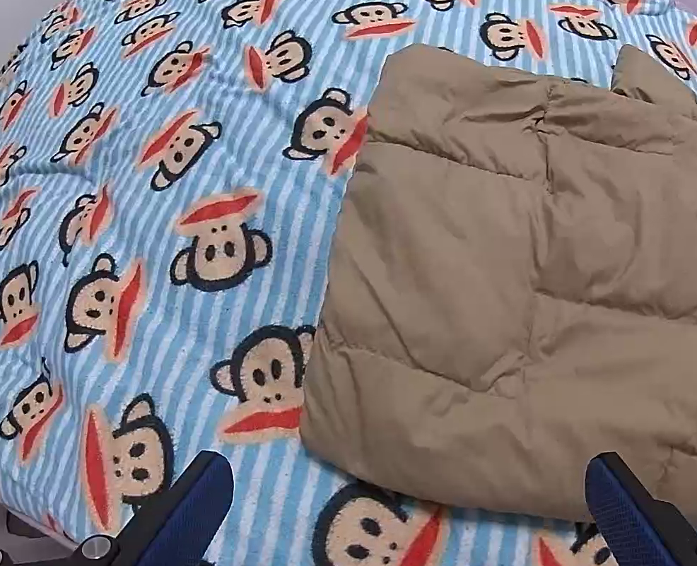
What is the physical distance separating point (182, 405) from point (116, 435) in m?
0.051

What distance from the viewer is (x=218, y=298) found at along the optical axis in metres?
0.283

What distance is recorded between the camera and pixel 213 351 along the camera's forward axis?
0.271 m

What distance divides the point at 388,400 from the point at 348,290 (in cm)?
5.6

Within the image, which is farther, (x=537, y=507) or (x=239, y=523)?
(x=239, y=523)

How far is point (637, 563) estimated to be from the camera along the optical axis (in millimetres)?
61

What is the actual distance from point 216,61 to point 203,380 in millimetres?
309

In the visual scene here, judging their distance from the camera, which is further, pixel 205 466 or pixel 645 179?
pixel 645 179

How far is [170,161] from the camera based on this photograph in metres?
0.340

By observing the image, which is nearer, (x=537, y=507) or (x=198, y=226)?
(x=537, y=507)

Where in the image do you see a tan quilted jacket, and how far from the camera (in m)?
[608, 300], 0.188 m

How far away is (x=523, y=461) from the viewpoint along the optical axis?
175 millimetres

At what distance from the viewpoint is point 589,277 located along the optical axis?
19.3 cm

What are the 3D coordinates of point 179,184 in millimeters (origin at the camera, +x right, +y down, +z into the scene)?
(-137, -80, 327)

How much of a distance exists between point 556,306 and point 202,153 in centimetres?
28.9

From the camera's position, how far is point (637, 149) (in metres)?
0.222

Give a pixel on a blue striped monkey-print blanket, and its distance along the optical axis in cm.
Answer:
(121,215), 32.5 cm

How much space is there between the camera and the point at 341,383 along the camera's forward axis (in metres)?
0.207

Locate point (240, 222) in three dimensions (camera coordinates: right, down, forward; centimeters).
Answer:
(-7.7, -4.4, 30.2)
